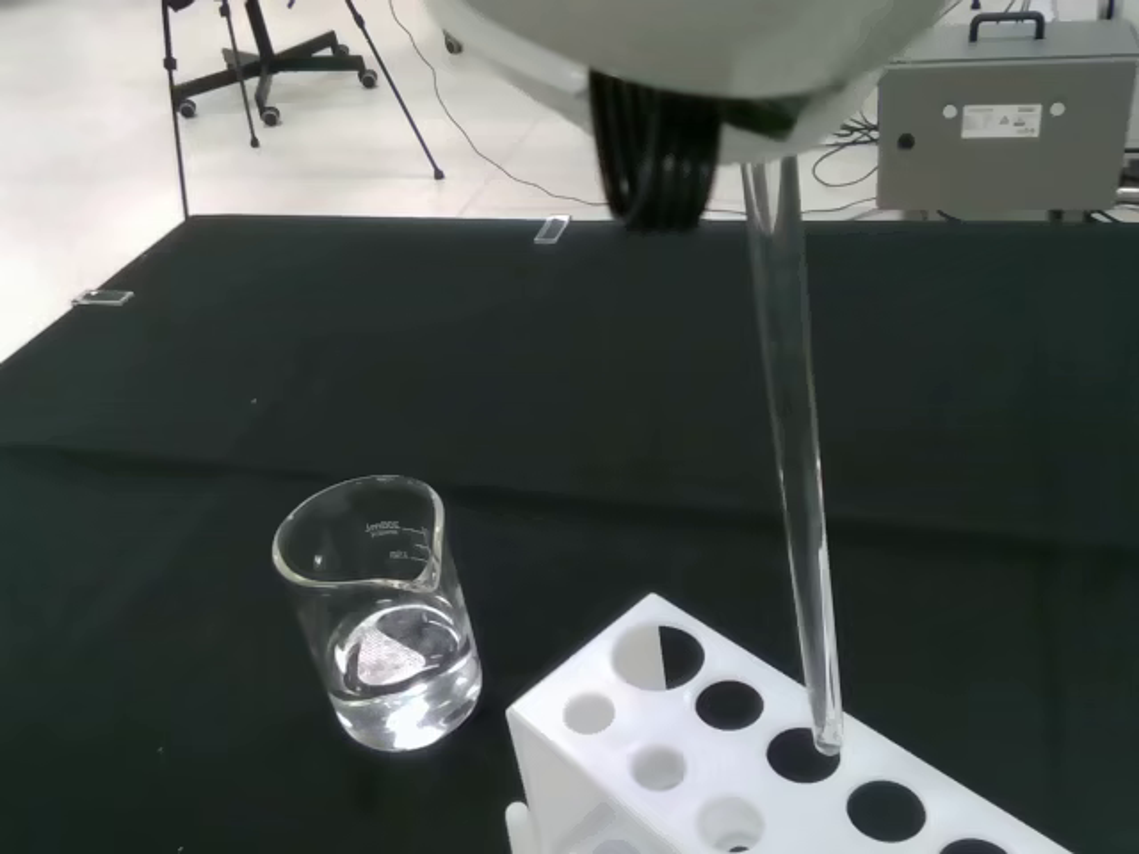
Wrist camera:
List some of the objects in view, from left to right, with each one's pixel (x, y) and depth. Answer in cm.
- black office chair: [324, 52]; 383.8 cm
- glass beaker: [369, 570]; 47.8 cm
- white test tube rack: [611, 760]; 33.5 cm
- gray metal box: [1020, 116]; 206.7 cm

